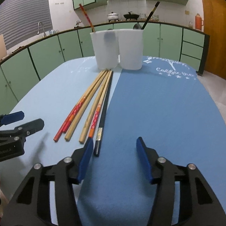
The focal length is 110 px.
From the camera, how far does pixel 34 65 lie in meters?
1.03

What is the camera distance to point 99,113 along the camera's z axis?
0.577ft

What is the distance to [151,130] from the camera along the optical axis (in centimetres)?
14.4

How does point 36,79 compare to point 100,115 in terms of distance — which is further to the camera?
point 36,79

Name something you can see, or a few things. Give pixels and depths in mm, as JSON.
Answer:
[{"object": "white two-cup holder", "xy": [118, 50], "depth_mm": 274}]

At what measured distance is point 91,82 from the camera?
261mm

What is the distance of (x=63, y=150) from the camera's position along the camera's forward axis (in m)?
0.13

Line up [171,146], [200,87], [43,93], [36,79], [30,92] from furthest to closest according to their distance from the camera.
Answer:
1. [36,79]
2. [30,92]
3. [43,93]
4. [200,87]
5. [171,146]

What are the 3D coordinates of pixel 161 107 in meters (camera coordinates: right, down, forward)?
(0.086, -0.010, 0.174)

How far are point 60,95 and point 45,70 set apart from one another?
140.3 cm

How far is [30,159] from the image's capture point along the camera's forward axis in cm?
12.1

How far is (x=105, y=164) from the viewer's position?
0.12 metres

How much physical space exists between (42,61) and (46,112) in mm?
1428

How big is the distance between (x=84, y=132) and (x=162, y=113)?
0.13m

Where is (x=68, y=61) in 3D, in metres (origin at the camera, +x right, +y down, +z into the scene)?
(-0.223, -0.258, 0.458)

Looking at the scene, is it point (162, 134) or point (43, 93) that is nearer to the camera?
point (162, 134)

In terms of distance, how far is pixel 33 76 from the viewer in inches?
42.67

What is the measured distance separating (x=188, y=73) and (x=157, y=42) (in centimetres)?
157.2
